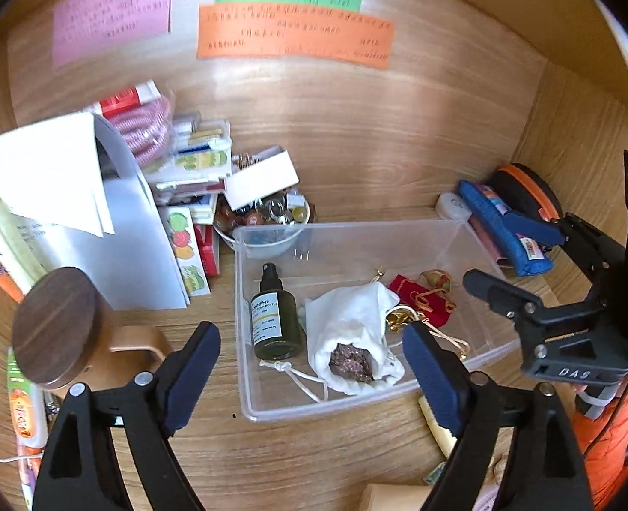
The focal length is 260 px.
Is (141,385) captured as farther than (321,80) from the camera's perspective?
No

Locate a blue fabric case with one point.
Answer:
[501, 230]

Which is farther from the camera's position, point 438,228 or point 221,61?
point 438,228

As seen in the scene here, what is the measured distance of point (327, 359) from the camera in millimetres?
160

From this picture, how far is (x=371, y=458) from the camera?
168 millimetres

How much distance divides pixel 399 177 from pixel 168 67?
0.338m

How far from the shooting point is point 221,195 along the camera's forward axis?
0.849ft

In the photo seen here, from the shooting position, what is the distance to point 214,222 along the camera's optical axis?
0.250 m

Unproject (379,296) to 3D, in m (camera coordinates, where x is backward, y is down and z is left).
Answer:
(-0.214, 0.035, -0.055)

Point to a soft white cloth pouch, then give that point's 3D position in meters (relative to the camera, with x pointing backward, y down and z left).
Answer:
[350,320], at (-0.172, 0.043, -0.024)

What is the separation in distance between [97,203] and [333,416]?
0.749ft

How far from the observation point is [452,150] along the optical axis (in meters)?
0.350

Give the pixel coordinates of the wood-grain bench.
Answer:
(294, 456)

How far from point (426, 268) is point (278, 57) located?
302 millimetres

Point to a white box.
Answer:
(263,178)

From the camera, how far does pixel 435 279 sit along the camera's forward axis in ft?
0.941

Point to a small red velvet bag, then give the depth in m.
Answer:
[419, 296], 0.268 m

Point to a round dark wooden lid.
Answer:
(55, 324)

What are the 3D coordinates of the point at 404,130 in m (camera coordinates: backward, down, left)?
(-0.311, -0.168, -0.122)

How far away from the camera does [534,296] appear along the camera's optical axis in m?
0.108

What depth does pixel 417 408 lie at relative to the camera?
201mm

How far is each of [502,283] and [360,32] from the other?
0.273m
